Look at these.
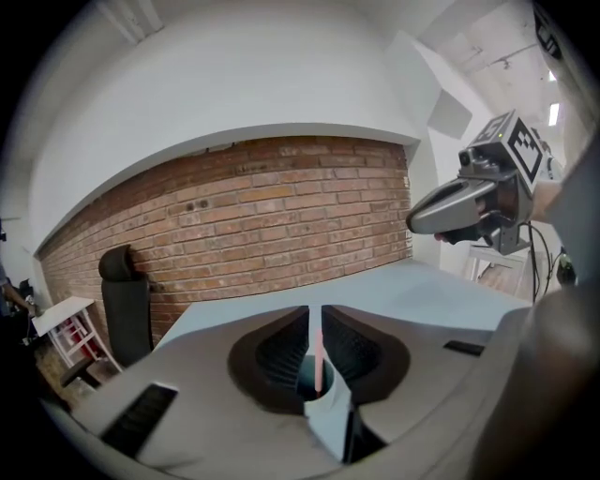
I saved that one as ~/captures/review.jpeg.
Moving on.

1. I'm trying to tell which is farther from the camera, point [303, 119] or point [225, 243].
point [225, 243]
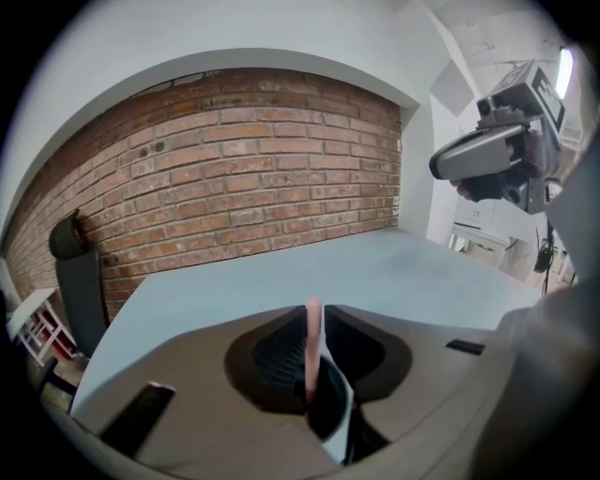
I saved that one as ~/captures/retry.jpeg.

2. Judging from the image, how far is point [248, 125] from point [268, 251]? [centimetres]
around 45.6 cm
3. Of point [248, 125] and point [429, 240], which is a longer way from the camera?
point [429, 240]
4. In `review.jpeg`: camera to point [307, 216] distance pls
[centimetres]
around 61.1 cm
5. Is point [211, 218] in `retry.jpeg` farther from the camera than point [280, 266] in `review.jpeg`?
no
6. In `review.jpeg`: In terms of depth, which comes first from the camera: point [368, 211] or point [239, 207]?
point [239, 207]
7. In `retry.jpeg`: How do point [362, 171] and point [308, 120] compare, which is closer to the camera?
point [308, 120]
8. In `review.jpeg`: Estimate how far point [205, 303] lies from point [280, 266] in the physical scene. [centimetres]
around 39.8 cm
